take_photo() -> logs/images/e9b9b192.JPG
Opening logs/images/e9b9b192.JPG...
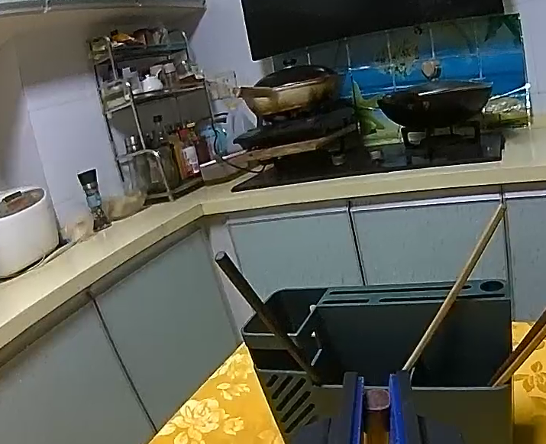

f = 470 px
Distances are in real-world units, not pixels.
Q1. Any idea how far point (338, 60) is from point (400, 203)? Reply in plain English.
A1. The distance from point (338, 60) to point (400, 203) is 74 centimeters.

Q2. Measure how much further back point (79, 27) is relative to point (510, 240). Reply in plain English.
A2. Compared with point (510, 240), point (79, 27) is farther from the lens by 43 centimeters.

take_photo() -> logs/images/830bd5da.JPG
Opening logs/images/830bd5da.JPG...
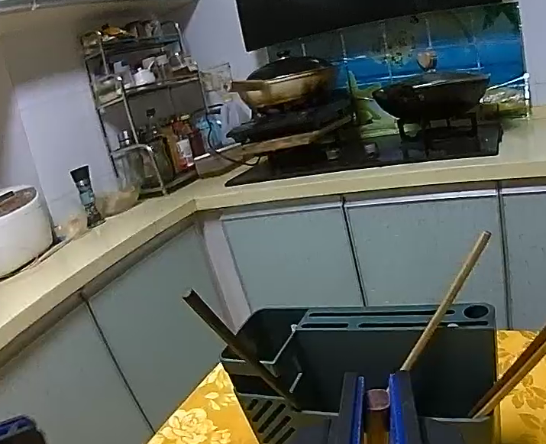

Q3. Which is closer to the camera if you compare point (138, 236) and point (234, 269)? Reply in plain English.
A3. Of point (138, 236) and point (234, 269), the lower depth value goes to point (138, 236).

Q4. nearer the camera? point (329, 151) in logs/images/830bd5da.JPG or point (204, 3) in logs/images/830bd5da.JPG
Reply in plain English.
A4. Point (329, 151) in logs/images/830bd5da.JPG and point (204, 3) in logs/images/830bd5da.JPG differ in depth, and the closer of them is point (329, 151) in logs/images/830bd5da.JPG.

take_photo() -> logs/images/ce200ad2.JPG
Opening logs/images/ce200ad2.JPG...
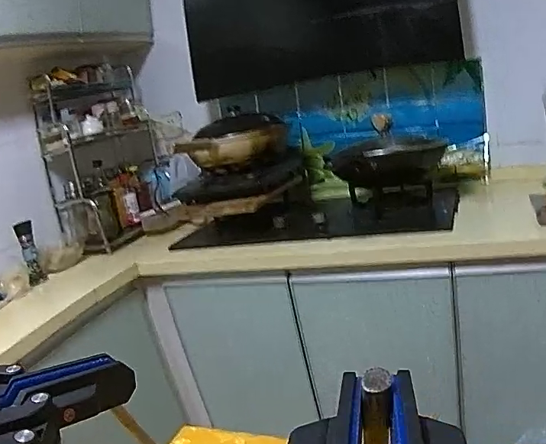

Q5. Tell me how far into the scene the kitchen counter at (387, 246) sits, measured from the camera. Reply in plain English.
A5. The camera is separated from the kitchen counter at (387, 246) by 95 centimeters.

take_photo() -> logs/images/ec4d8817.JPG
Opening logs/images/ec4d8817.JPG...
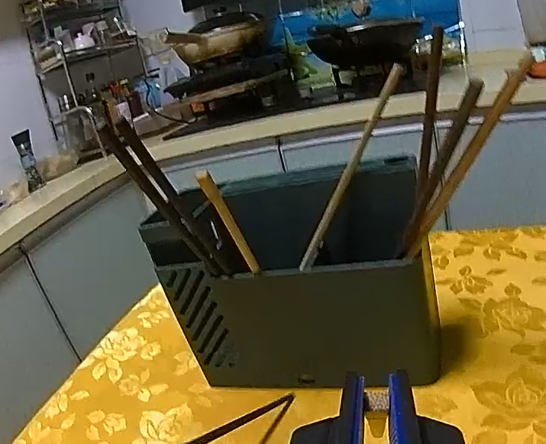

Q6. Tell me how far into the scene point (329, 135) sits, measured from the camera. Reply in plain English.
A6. The distance between the camera and point (329, 135) comes out to 106 centimeters.

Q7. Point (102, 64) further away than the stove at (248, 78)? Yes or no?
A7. Yes

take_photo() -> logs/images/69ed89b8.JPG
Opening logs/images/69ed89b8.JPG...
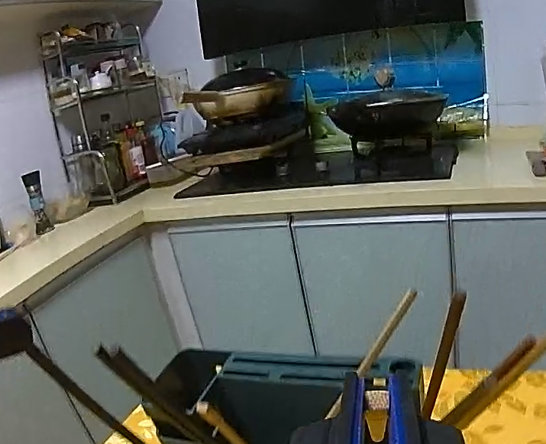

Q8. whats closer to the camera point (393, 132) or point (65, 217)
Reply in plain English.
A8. Looking at point (393, 132) and point (65, 217), the camera sits closer to point (393, 132).

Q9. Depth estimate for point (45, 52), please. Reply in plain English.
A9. The camera depth at point (45, 52) is 134 centimeters.

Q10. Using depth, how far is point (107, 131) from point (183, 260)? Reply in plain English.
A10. From point (107, 131) to point (183, 260) it is 58 centimeters.

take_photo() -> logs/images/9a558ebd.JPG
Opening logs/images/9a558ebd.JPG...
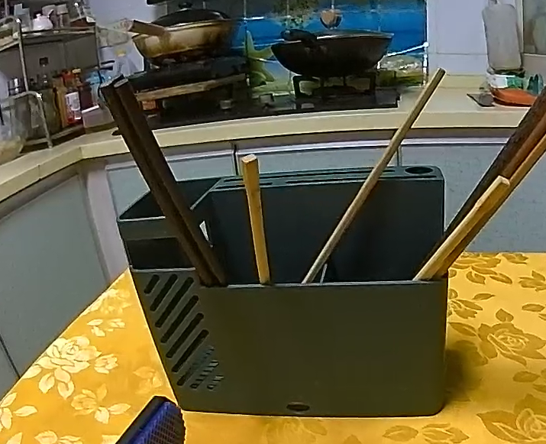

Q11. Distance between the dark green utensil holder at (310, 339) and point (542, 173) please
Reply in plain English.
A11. The distance of the dark green utensil holder at (310, 339) from point (542, 173) is about 85 centimeters.

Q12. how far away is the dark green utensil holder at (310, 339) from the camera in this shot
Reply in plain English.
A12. The dark green utensil holder at (310, 339) lies at roughly 30 centimeters from the camera.

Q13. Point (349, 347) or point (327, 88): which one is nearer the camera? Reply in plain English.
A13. Between point (349, 347) and point (327, 88), the lens is nearest to point (349, 347).

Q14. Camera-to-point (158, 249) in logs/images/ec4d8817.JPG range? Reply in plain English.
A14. The z-distance from the camera to point (158, 249) in logs/images/ec4d8817.JPG is 37 centimeters.

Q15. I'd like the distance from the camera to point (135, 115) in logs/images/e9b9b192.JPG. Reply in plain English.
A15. Looking through the camera, point (135, 115) in logs/images/e9b9b192.JPG is about 144 centimeters away.

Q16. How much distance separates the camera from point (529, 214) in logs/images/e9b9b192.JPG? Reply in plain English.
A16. Seen from the camera, point (529, 214) in logs/images/e9b9b192.JPG lies at a depth of 92 centimeters.

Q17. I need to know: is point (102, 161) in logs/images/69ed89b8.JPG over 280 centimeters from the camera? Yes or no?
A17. No

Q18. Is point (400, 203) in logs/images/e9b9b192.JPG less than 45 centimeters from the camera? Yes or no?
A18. No

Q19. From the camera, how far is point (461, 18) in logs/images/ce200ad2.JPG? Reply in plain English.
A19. Looking through the camera, point (461, 18) in logs/images/ce200ad2.JPG is about 123 centimeters away.

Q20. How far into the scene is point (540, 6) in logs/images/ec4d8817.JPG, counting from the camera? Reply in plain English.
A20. The camera is separated from point (540, 6) in logs/images/ec4d8817.JPG by 111 centimeters.

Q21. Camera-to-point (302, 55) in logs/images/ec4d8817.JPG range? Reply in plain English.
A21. Point (302, 55) in logs/images/ec4d8817.JPG sits 156 centimeters from the camera.

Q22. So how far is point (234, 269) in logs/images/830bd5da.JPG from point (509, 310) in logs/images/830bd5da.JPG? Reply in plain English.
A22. From point (234, 269) in logs/images/830bd5da.JPG to point (509, 310) in logs/images/830bd5da.JPG it is 75 centimeters.

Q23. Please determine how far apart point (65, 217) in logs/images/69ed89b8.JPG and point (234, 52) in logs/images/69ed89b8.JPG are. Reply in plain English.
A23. Measured in 3D, the distance from point (65, 217) in logs/images/69ed89b8.JPG to point (234, 52) in logs/images/69ed89b8.JPG is 74 centimeters.

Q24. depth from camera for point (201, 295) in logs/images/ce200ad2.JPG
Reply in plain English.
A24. Looking through the camera, point (201, 295) in logs/images/ce200ad2.JPG is about 117 centimeters away.

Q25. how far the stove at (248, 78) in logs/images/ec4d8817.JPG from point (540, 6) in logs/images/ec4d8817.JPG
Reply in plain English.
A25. A string stretched from the stove at (248, 78) in logs/images/ec4d8817.JPG to point (540, 6) in logs/images/ec4d8817.JPG would measure 86 centimeters.

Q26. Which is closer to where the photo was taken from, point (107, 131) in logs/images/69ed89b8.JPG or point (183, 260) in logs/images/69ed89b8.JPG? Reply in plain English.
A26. Of point (107, 131) in logs/images/69ed89b8.JPG and point (183, 260) in logs/images/69ed89b8.JPG, the shallower in depth is point (183, 260) in logs/images/69ed89b8.JPG.

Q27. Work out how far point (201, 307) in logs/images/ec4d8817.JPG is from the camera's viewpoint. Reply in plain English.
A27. The camera depth at point (201, 307) in logs/images/ec4d8817.JPG is 37 centimeters.

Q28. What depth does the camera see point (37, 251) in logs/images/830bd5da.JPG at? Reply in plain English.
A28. Measured from the camera, point (37, 251) in logs/images/830bd5da.JPG is 118 centimeters away.

